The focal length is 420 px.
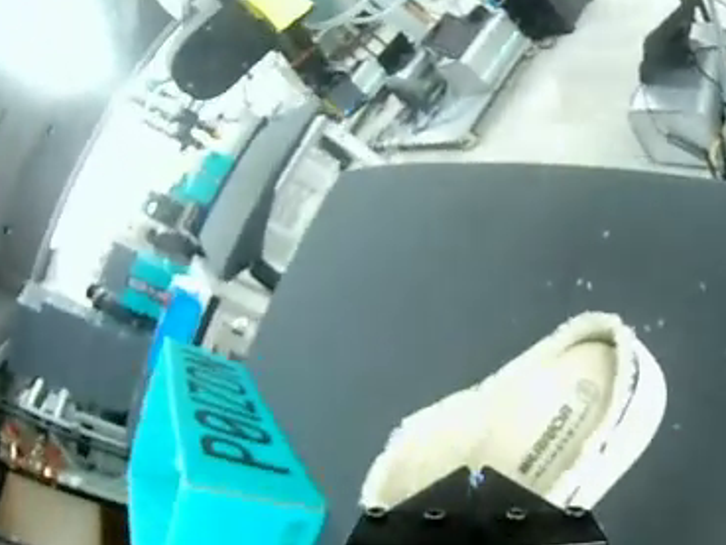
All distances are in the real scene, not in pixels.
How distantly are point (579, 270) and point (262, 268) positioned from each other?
1180mm

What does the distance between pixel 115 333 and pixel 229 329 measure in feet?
1.683

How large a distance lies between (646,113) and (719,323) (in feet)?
2.828

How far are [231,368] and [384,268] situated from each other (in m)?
0.336

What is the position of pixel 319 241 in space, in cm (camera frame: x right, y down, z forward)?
(-7.2, -5.2, 68.4)

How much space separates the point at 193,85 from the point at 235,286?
1178mm

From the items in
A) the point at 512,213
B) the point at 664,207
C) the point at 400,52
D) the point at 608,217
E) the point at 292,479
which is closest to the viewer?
the point at 664,207

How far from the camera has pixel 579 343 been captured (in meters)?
0.208

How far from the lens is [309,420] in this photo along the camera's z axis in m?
0.470

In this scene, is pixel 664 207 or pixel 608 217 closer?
pixel 664 207

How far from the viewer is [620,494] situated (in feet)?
0.584

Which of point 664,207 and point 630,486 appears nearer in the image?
point 630,486

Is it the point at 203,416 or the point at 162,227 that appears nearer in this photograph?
the point at 203,416

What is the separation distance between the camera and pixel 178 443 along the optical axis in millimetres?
358

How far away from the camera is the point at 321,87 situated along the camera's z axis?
0.290 meters

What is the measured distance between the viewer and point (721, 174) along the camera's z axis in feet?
2.334

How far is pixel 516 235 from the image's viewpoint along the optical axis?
0.342 m

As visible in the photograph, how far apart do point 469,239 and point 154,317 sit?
1684 millimetres

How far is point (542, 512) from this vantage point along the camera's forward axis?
0.073m

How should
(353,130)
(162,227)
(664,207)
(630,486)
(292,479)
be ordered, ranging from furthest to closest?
(162,227) → (353,130) → (292,479) → (664,207) → (630,486)

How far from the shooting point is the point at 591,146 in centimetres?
124.7

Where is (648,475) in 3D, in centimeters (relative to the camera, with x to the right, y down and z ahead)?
(15.4, 11.2, 17.0)

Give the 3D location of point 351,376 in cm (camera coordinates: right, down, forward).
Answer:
(-1.5, 11.1, 44.0)
